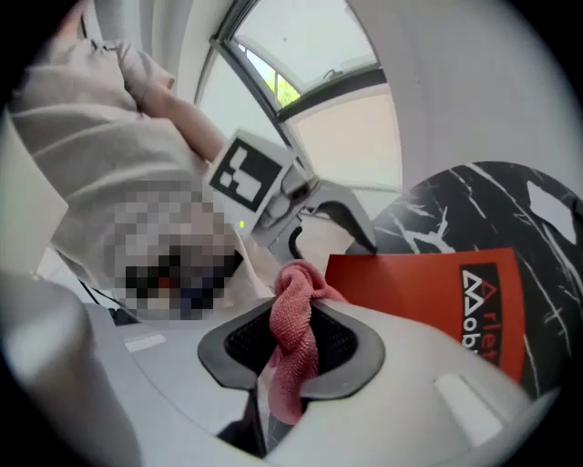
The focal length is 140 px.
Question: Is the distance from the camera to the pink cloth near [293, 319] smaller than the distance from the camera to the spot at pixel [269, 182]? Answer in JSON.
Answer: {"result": true}

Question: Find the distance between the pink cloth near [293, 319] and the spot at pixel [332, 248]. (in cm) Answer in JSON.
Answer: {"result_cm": 111.7}

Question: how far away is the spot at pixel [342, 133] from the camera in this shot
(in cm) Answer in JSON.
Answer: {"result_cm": 82.0}

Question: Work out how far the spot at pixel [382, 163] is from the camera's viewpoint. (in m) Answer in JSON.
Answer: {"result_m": 0.823}

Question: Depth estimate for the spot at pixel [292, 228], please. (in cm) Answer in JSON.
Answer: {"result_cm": 15.4}

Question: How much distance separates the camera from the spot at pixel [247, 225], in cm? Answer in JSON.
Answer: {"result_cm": 12.4}

